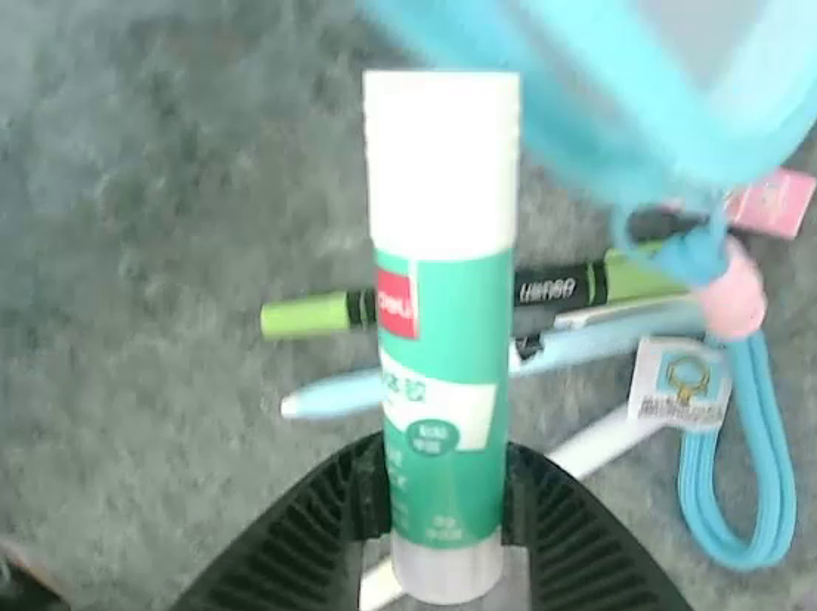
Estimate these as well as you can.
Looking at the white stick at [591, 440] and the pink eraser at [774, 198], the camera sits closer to the pink eraser.
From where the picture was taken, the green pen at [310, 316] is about 19.9 cm away.
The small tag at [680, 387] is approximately 3.2 cm in width.
